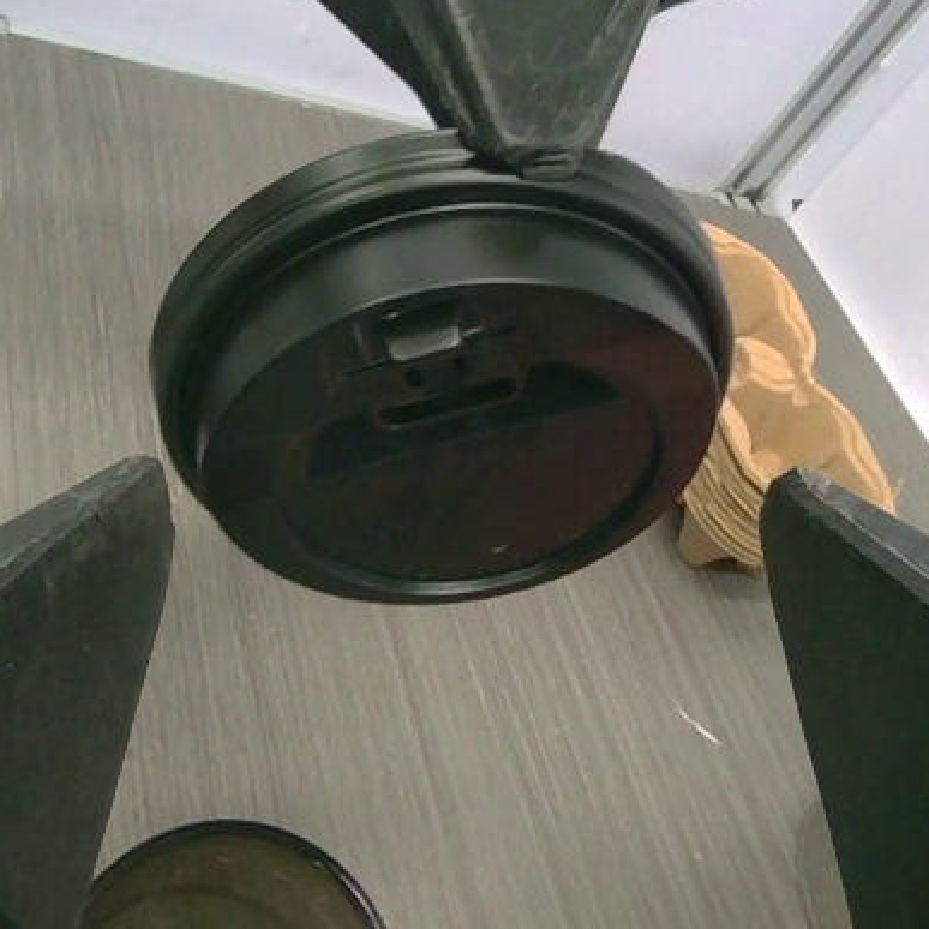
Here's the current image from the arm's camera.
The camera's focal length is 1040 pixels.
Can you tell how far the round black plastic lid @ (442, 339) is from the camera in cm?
Approx. 13.3cm

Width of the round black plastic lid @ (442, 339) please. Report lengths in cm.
Approx. 8.1cm

